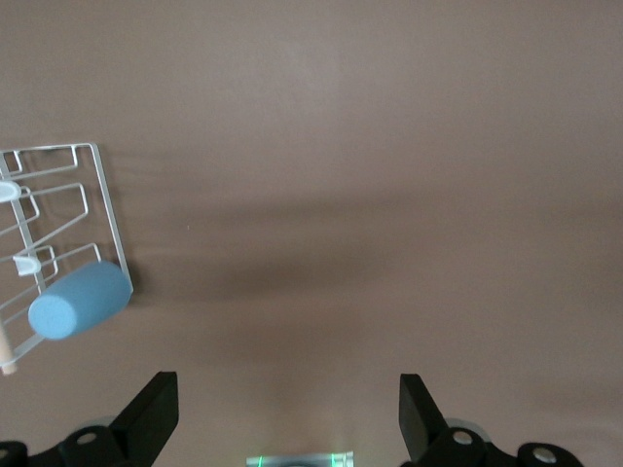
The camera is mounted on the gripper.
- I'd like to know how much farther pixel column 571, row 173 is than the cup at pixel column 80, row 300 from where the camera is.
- about 10.5 centimetres
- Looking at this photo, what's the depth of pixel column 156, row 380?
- about 14.9 centimetres
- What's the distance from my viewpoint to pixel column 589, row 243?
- about 57.6 centimetres
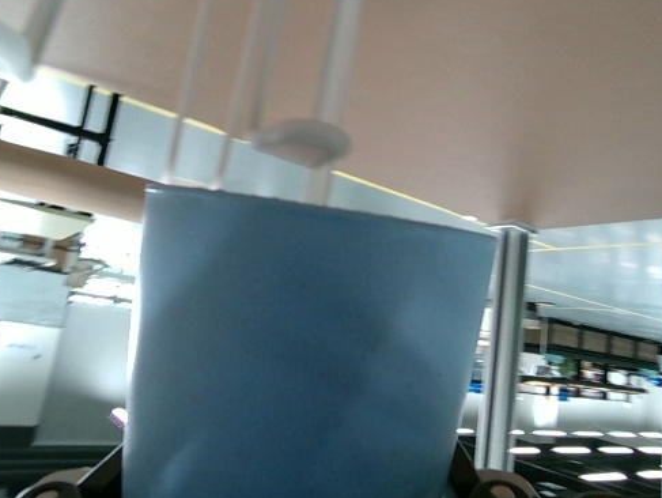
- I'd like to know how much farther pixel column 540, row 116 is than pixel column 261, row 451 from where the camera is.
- about 32.9 centimetres
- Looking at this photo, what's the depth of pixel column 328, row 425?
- about 9.1 centimetres
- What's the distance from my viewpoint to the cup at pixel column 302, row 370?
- about 8.9 centimetres
